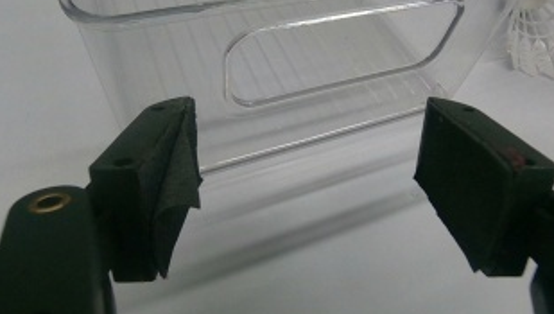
distance camera to the surface at (372, 275) = 5.7 in
the surface at (228, 304) camera distance = 5.3 in
depth reading for the surface at (406, 47) = 8.6 in
the surface at (434, 119) distance to camera = 4.0 in
the surface at (275, 192) or the surface at (77, 282) in front = The surface at (77, 282)
depth of the surface at (524, 296) = 5.7 in
